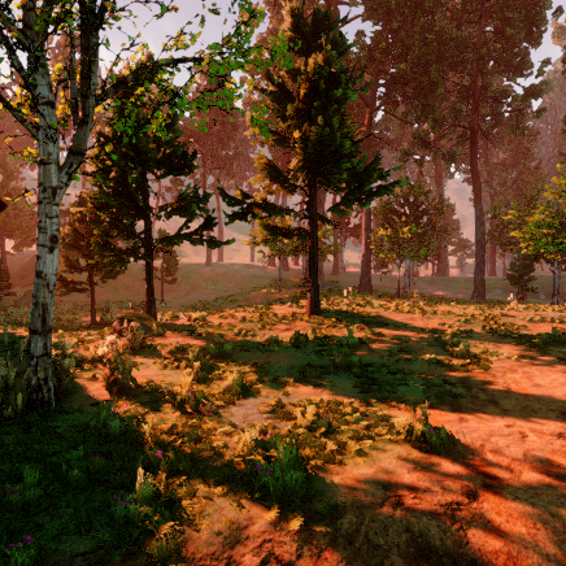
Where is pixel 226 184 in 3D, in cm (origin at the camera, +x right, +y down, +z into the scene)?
(-909, -1548, 6499)

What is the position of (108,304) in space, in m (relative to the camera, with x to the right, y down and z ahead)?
(-8.40, 1.02, 19.42)

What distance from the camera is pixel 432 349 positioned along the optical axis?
37.8 feet

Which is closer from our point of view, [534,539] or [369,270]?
[534,539]

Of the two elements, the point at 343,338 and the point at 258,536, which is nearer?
the point at 258,536

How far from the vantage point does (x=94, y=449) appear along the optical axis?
5.10 meters

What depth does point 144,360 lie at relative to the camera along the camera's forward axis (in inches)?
403

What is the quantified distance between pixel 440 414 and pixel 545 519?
2.81m

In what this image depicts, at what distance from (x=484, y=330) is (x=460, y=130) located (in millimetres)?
50077

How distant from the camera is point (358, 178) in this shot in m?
15.6

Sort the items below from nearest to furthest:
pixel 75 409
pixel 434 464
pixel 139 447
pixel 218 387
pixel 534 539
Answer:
pixel 534 539, pixel 139 447, pixel 434 464, pixel 75 409, pixel 218 387

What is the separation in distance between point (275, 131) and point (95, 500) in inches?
593

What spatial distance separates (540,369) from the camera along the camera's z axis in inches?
386

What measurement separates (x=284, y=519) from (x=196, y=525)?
2.70ft

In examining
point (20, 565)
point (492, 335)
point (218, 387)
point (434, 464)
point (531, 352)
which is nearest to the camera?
point (20, 565)

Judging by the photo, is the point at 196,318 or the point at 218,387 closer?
the point at 218,387

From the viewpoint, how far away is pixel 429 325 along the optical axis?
14951 mm

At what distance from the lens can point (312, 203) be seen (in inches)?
608

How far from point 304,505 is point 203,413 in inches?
111

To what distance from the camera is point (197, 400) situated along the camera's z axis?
7.21 metres

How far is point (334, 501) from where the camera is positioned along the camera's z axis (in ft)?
14.0

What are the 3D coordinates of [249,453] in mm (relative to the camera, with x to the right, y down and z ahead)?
(-407, 2023, 4930)

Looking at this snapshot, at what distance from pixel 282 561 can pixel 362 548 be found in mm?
769
